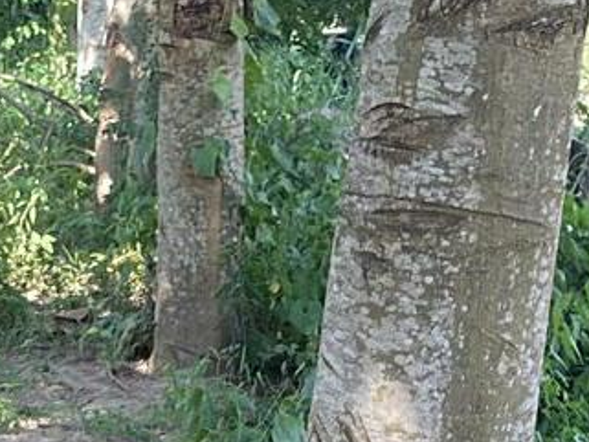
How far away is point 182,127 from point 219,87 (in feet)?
0.85

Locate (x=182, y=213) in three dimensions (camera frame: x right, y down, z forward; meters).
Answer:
(-0.43, -0.03, 5.87)

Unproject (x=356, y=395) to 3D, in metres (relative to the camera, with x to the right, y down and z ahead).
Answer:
(0.13, 0.35, 3.08)

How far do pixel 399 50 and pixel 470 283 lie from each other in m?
0.48

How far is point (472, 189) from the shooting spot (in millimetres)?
2975

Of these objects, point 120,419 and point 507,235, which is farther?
point 120,419

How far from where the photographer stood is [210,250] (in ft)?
19.2

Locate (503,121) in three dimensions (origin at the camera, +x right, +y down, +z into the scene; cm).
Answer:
(40, -19, 297)

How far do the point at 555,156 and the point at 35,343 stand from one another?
372cm

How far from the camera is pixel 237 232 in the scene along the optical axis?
5947 millimetres

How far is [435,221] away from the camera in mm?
2985

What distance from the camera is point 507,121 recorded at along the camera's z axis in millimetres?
2970

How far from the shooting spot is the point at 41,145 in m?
7.86

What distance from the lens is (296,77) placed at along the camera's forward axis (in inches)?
350

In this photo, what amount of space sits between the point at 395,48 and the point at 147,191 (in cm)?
412

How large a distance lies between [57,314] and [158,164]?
38.2 inches

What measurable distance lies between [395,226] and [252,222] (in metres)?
3.01

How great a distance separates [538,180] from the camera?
303 cm

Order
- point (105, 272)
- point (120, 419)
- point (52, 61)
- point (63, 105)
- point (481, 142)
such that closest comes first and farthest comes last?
point (481, 142), point (120, 419), point (105, 272), point (63, 105), point (52, 61)

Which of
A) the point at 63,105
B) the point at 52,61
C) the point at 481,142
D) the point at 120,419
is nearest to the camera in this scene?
the point at 481,142

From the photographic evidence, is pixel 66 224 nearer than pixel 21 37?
Yes

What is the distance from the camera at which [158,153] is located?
19.6ft

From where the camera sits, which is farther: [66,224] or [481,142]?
[66,224]
